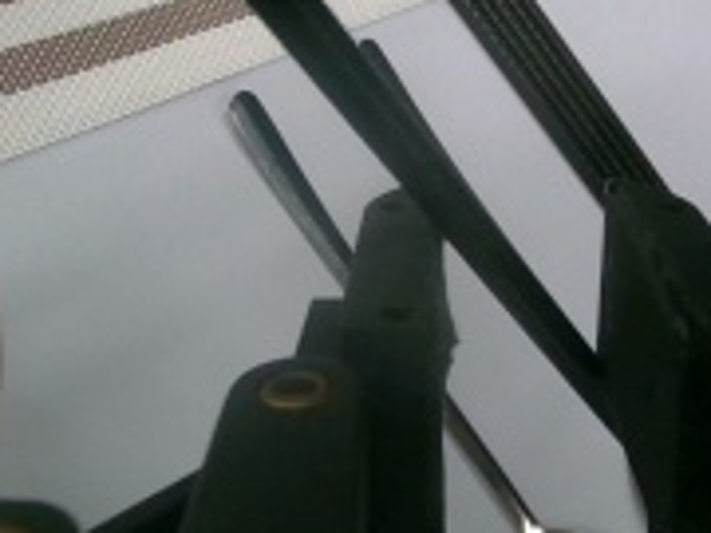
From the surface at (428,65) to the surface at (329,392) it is 8.0 inches.
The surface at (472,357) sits 9.0 inches from the camera.
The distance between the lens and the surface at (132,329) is 7.6 inches.
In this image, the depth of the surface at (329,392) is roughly 2.8 inches.
